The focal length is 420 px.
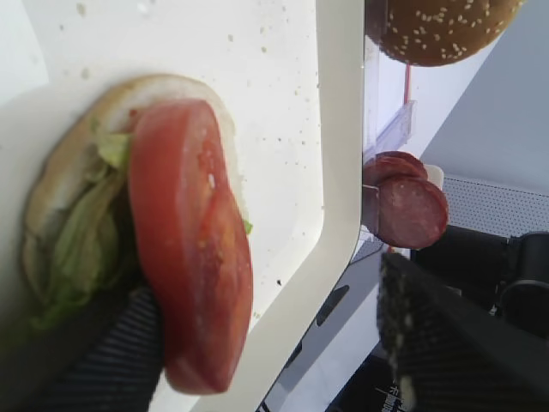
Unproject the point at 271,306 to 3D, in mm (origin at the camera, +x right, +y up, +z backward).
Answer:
(-2, -71, -248)

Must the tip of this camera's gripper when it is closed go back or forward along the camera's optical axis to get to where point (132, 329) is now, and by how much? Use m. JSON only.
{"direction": "back", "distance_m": 0.039}

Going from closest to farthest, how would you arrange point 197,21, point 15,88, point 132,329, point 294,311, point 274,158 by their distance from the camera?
1. point 132,329
2. point 15,88
3. point 197,21
4. point 274,158
5. point 294,311

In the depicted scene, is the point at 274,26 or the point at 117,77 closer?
the point at 117,77

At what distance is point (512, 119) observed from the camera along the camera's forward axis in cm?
168.2

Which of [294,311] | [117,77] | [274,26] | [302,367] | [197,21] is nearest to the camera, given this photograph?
[117,77]

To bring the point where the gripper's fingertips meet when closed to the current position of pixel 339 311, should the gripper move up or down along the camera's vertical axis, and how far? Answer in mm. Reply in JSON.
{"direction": "down", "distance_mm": 113}

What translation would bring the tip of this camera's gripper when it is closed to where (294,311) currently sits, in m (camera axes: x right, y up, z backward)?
(0.010, -0.046, -0.127)

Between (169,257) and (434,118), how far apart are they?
0.51 m

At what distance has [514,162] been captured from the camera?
1.73 meters

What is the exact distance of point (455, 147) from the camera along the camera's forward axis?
6.039 feet

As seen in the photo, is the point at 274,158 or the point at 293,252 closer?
the point at 274,158

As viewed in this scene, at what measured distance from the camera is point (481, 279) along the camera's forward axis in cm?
44.0

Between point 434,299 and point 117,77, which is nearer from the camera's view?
point 434,299

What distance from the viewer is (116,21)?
124 mm

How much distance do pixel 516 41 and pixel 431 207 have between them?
64.74 inches

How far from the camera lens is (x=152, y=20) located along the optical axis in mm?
135

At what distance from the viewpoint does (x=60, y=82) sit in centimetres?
11.4

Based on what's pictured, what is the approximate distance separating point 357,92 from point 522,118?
170.6cm

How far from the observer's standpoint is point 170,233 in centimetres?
9.6

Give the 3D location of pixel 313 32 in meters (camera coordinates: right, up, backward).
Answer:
(0.020, 0.082, -0.226)

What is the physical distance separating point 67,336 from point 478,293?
1.498ft

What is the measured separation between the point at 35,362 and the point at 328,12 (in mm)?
208

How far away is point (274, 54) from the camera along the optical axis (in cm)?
19.9

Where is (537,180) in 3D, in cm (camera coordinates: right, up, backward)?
(105.2, 1.9, -170.2)

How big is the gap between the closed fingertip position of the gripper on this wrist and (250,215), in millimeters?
90
